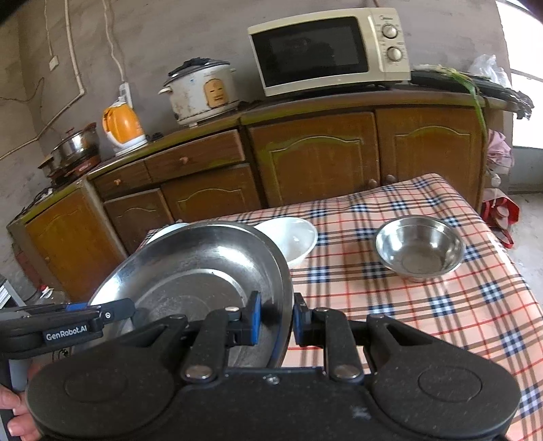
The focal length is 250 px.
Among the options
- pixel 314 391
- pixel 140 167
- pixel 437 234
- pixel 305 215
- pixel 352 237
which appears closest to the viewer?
pixel 314 391

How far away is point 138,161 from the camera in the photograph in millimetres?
809

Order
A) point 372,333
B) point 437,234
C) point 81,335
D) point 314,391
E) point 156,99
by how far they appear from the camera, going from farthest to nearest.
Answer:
point 156,99 → point 437,234 → point 81,335 → point 372,333 → point 314,391

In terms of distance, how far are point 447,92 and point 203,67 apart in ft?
2.681

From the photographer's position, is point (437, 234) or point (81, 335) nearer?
point (81, 335)

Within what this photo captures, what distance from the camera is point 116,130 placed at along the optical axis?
85.5cm

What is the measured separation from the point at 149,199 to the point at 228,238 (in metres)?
0.860

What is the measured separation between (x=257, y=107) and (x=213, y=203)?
0.369 metres

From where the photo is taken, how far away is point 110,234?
3.468ft

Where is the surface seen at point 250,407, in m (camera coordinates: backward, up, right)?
(-0.045, -0.036, -0.005)

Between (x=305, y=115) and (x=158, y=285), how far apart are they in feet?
2.038

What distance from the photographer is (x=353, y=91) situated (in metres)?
0.658

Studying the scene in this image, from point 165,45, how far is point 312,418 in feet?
4.860

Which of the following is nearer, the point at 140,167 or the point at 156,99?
the point at 140,167

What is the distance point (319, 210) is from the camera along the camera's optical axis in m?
0.610

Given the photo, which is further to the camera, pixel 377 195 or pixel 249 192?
pixel 249 192

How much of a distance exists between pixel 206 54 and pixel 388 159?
38.62 inches

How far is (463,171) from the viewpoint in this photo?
0.620 metres

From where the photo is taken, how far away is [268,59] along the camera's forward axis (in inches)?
24.74

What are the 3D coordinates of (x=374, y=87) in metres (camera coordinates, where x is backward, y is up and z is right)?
(-0.638, 0.467, 0.318)

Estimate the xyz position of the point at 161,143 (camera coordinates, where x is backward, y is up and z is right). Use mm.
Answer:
(-768, 324, -379)

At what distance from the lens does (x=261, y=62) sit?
2.093 ft

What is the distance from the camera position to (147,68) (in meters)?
1.022
